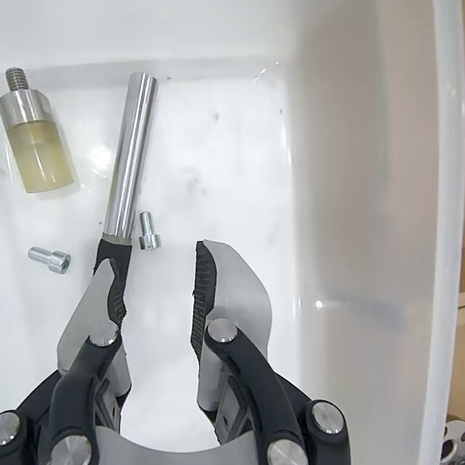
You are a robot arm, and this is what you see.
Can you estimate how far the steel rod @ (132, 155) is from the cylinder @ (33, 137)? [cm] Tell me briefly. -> The distance separating the cylinder @ (33, 137) and the steel rod @ (132, 155) is roughly 4.9 cm.
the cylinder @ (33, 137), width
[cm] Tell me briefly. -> Measured across, the cylinder @ (33, 137) comes to 2.4 cm.
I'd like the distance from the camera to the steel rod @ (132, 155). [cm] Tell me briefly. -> Looking through the camera, the steel rod @ (132, 155) is about 16.6 cm away.
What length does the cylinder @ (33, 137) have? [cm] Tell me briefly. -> In the real world, the longest dimension of the cylinder @ (33, 137) is about 6.5 cm.
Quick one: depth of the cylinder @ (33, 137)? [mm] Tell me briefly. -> The cylinder @ (33, 137) has a depth from the camera of 144 mm.
